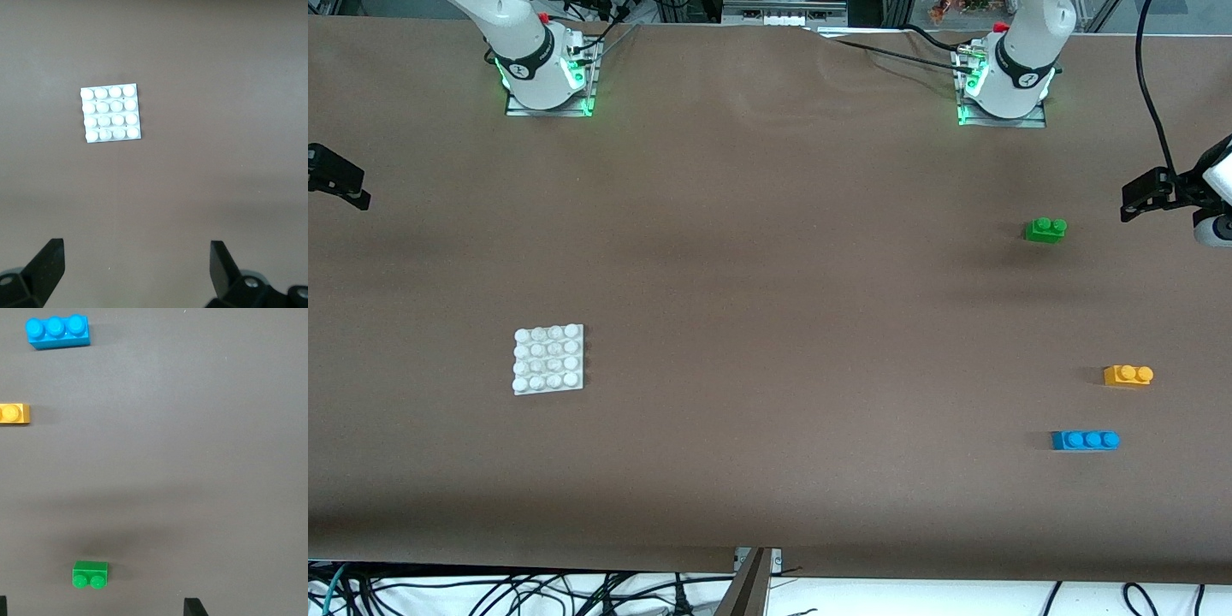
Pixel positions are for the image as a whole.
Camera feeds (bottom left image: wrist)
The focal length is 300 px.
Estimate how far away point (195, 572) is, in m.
0.582
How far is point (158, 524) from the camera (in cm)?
56.1
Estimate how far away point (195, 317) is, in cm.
48.8
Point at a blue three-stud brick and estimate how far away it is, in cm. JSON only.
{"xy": [58, 331], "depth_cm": 44.2}
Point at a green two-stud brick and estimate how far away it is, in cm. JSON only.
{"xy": [90, 574], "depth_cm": 53.9}
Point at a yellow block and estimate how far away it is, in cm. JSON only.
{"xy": [7, 415], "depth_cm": 47.4}
